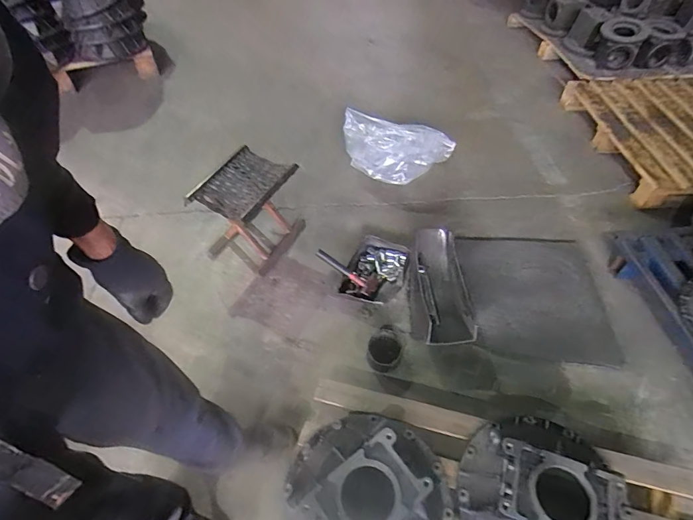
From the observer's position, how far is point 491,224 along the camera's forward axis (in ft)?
5.352

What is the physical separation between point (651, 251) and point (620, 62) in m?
1.196

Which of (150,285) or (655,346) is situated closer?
(150,285)

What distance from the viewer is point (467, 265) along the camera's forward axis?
4.901 ft

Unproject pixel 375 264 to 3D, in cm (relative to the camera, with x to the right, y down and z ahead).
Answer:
(10.6, 1.6, 148.8)

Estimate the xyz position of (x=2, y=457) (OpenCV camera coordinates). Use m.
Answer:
(-0.303, 0.175, 0.353)

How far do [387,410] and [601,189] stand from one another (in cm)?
132.7

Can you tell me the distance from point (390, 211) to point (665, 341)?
102.9 centimetres

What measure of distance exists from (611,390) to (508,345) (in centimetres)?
30.7

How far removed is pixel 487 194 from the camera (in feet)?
5.768

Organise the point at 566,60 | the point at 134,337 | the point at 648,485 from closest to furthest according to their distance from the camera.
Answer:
the point at 134,337
the point at 648,485
the point at 566,60

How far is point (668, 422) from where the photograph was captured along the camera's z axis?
43.91 inches

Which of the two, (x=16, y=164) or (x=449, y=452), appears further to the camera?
(x=449, y=452)

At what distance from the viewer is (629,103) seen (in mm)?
1849

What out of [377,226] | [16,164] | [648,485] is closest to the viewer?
[16,164]

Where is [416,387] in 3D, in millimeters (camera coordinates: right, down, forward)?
(214, 390, 1228)

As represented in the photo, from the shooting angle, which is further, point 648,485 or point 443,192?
point 443,192

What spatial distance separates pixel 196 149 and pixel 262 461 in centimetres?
165.1

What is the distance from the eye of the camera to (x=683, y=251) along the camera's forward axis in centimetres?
131.6

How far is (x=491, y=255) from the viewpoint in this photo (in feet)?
5.013

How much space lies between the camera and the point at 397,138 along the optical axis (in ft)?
5.740

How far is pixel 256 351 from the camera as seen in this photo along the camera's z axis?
1.289 m

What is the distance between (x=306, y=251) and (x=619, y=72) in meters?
1.874
